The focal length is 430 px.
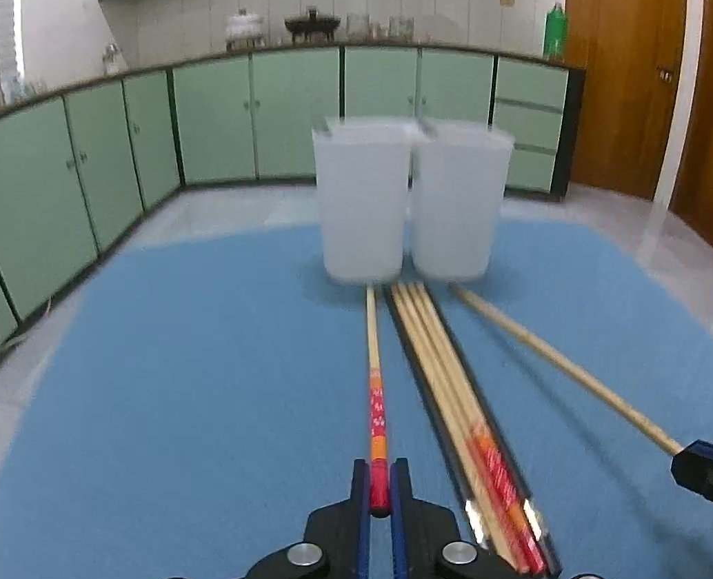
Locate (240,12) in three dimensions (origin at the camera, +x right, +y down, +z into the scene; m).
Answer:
(-0.655, -1.600, 1.952)

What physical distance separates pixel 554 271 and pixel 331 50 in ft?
6.111

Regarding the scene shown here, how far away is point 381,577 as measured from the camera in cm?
14.6

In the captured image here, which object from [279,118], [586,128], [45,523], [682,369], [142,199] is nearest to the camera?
[45,523]

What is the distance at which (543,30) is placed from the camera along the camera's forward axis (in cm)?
200.0

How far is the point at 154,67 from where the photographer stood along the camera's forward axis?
1759 mm

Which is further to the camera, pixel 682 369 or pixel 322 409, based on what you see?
pixel 682 369

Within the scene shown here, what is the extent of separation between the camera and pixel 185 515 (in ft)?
0.555

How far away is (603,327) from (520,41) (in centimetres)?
245.7

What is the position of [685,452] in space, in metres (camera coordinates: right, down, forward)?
(0.148, 0.066, 0.136)

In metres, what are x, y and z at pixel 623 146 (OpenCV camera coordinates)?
(1.707, -1.021, 2.263)

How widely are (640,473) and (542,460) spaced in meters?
0.063

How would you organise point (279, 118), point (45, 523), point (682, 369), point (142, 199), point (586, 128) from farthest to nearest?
point (586, 128), point (279, 118), point (142, 199), point (682, 369), point (45, 523)

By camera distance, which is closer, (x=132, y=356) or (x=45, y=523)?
(x=45, y=523)

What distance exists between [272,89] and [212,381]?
79.94 inches

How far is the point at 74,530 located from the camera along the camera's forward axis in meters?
0.154

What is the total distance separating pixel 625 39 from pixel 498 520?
289.6 cm

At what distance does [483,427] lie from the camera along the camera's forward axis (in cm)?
21.1

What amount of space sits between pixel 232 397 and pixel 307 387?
0.149ft

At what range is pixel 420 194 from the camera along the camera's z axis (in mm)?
314

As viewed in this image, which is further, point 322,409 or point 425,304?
point 425,304

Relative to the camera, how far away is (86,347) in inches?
11.05

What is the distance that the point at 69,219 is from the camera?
4.295 ft
